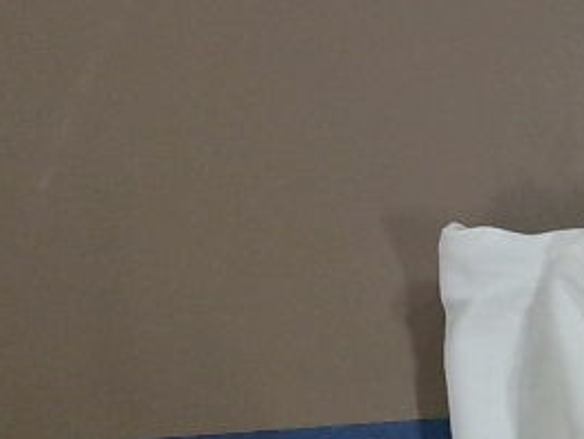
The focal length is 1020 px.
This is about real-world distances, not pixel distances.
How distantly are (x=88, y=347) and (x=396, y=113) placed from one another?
0.114 m

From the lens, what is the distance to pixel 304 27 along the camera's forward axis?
32.8 cm

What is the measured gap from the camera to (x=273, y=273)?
11.71 inches

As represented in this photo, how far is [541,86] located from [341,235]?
0.274 feet

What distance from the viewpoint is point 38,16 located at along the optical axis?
32.6 centimetres

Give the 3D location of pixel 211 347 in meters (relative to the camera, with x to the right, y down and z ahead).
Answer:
(-0.022, 0.036, 0.289)

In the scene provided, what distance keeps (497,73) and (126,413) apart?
6.05 inches

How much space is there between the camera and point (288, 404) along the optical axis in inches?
11.17

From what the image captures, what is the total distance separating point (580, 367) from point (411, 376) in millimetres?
49

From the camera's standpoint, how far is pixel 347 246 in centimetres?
30.1

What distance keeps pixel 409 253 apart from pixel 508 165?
4.4cm

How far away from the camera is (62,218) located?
0.302 metres

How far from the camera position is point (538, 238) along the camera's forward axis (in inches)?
11.88

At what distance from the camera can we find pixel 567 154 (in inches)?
12.37

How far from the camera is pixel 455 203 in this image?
0.307 meters

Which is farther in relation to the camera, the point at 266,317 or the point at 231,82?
the point at 231,82

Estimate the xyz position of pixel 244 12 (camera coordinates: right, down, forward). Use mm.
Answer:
(-14, -66, 329)

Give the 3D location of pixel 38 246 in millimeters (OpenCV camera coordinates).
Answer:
(-70, 8, 298)

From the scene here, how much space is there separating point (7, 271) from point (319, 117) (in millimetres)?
100
